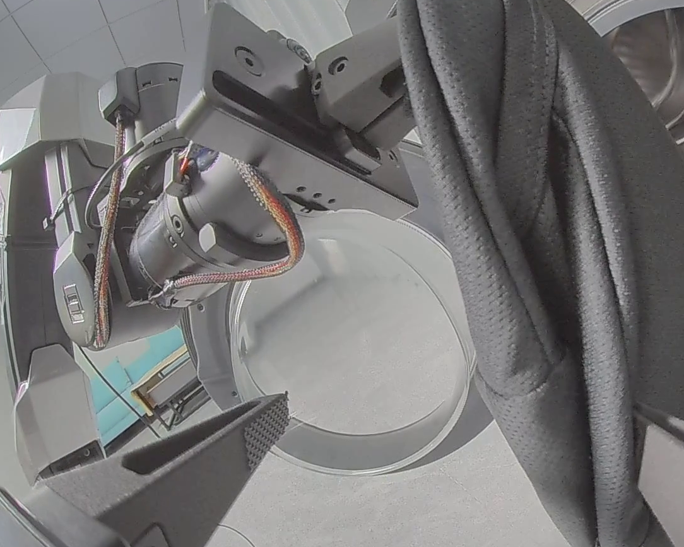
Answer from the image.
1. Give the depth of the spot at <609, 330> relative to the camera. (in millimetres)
60 millimeters.
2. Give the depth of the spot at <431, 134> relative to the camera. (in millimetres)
66 millimeters.
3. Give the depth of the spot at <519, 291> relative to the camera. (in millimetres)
66 millimeters.
